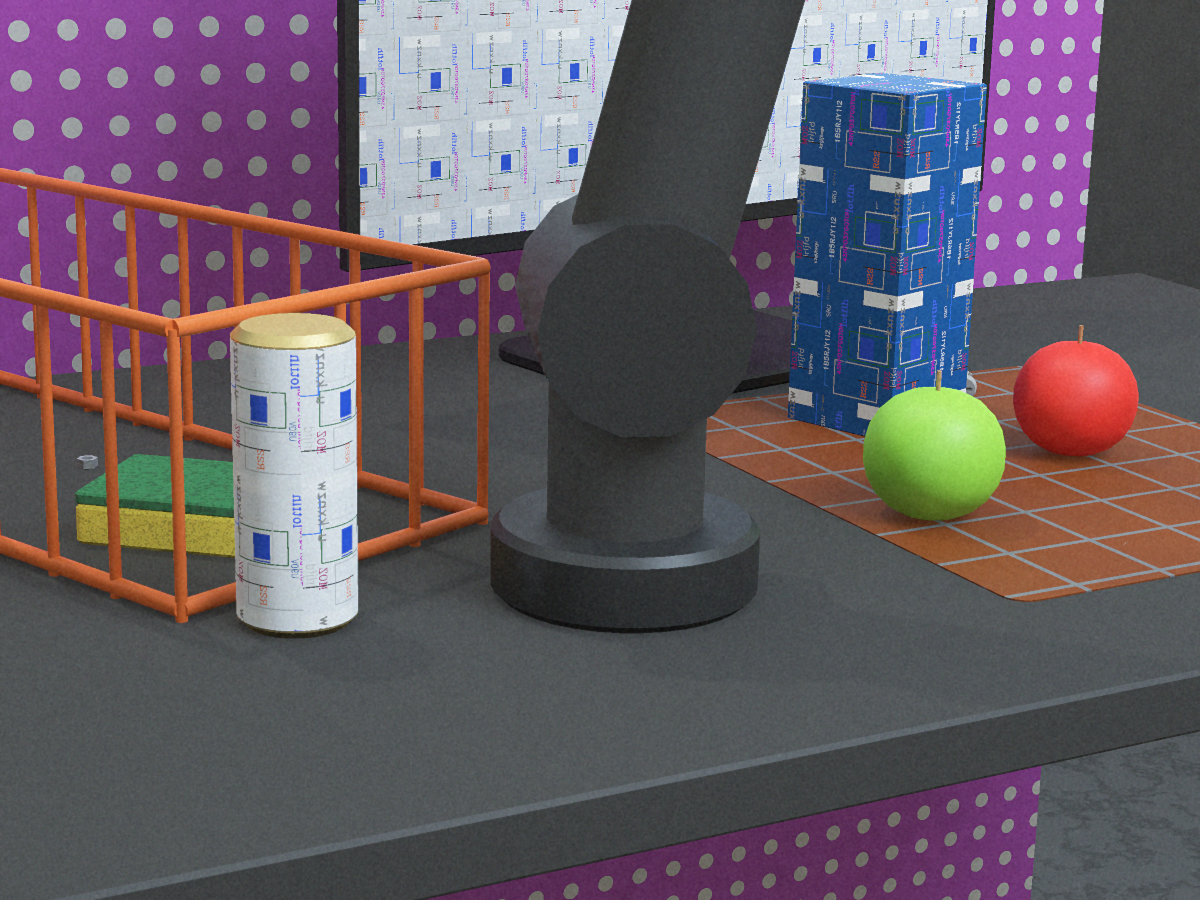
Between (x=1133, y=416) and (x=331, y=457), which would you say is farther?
(x=1133, y=416)

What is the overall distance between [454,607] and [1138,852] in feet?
6.211

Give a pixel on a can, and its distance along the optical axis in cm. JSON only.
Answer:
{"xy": [294, 474], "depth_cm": 94.3}

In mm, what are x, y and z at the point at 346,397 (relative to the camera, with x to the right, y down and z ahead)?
(-108, -22, 949)

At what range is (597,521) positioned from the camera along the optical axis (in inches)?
39.13

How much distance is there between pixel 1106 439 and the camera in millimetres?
1248

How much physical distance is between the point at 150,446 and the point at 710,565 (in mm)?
408

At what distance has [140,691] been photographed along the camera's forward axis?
35.65 inches

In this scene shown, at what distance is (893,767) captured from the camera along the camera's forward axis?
885 millimetres

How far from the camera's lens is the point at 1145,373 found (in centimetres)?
147.2

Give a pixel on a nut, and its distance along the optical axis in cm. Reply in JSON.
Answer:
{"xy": [87, 462], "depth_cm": 120.6}

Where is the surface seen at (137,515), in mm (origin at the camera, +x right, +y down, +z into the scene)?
(-222, 31, 1072)

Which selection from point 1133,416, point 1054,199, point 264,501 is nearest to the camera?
point 264,501

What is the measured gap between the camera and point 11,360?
1.477m

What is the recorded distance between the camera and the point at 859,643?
976 mm

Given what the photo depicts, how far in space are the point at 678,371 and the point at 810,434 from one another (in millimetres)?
358

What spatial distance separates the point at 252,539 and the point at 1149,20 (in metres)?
2.453

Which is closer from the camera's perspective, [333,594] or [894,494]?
[333,594]

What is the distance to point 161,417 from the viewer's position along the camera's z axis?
1.278 metres
